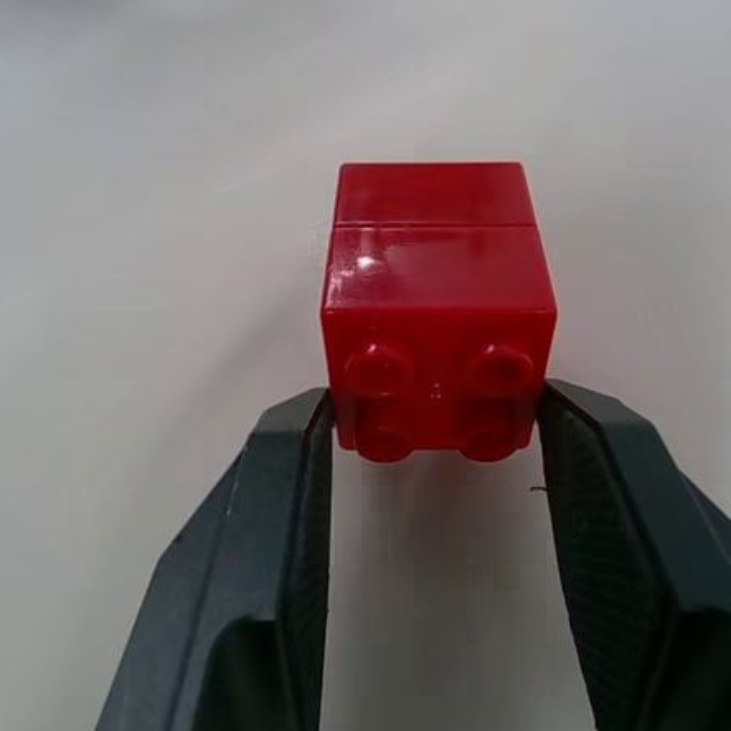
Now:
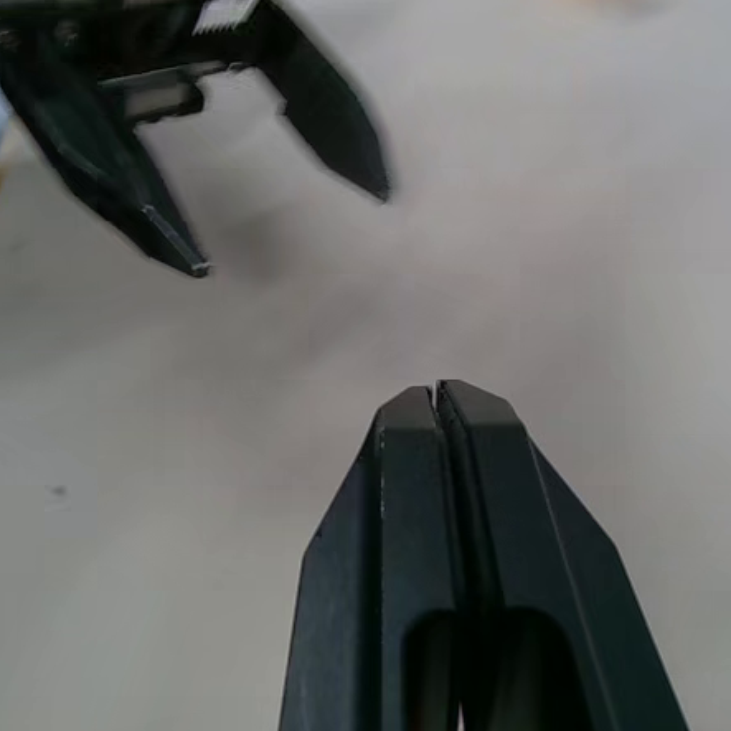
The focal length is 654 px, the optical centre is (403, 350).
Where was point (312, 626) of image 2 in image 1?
on the gripper
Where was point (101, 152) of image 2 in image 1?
out of view
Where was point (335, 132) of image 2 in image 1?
out of view
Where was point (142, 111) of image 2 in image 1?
out of view
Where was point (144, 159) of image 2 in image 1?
out of view
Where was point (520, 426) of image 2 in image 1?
on the gripper
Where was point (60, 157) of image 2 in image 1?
out of view
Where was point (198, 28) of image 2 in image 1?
out of view
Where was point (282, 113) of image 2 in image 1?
out of view
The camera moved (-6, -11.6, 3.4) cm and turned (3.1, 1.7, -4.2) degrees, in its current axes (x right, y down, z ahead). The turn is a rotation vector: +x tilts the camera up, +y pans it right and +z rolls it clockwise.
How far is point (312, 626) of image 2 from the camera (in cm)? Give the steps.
Same point in image 1: it moves with the camera, so can't triangulate
Depth ≈ 6.1 cm
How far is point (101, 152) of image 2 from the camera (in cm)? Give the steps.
Same point in image 1: out of view, so can't triangulate
Depth ≈ 14.9 cm
